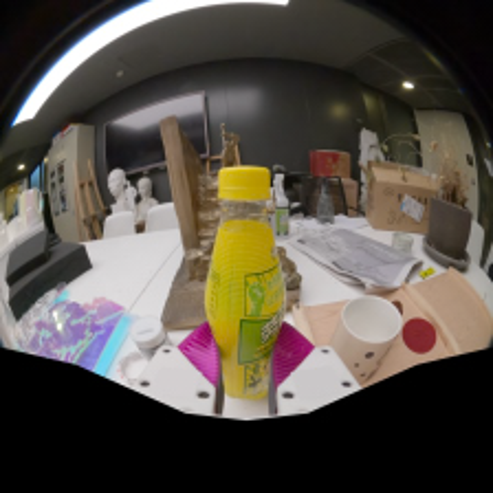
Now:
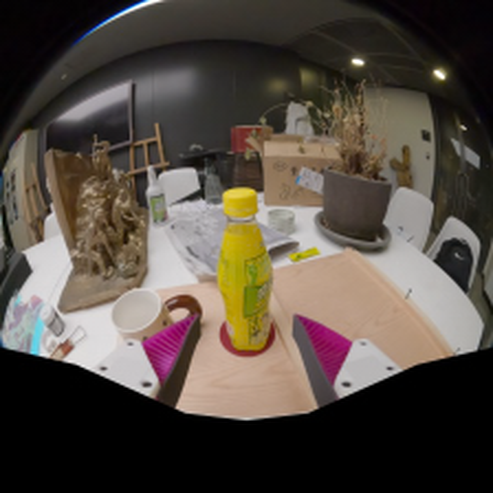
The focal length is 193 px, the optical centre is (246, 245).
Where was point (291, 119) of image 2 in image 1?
[364, 146]
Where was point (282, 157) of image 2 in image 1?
[391, 183]
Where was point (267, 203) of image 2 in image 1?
[375, 227]
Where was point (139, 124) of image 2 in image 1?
[215, 138]
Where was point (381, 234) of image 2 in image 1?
[464, 256]
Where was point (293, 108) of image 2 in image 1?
[365, 135]
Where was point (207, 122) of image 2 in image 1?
[285, 143]
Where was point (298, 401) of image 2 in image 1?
out of view
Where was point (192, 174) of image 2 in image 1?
hidden
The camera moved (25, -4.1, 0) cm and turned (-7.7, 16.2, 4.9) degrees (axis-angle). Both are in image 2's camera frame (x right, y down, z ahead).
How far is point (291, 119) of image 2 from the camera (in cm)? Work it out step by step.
In image 1: (364, 146)
Lens distortion: too large to triangulate
Estimated depth ≈ 185.1 cm
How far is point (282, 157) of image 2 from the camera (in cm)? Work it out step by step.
In image 1: (391, 183)
Lens distortion: too large to triangulate
Estimated depth ≈ 70.2 cm
